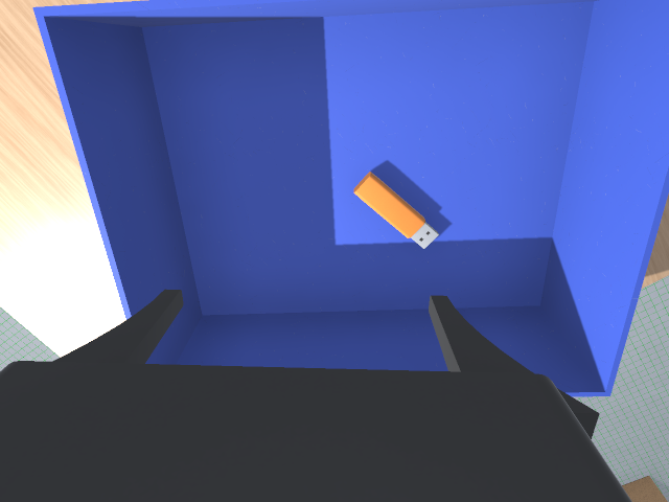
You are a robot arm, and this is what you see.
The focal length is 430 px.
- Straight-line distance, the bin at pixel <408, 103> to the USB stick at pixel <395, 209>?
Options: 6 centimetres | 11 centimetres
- 6 centimetres
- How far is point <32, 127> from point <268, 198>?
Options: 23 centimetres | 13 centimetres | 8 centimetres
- 13 centimetres
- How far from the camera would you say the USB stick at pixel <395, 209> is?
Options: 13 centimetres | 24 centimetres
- 24 centimetres
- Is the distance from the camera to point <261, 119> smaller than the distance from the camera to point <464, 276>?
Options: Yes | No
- Yes
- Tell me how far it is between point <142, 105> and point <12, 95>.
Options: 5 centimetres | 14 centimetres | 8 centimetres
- 8 centimetres
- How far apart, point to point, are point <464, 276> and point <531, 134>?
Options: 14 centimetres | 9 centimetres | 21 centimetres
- 9 centimetres
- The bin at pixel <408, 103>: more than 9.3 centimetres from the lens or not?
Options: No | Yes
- Yes
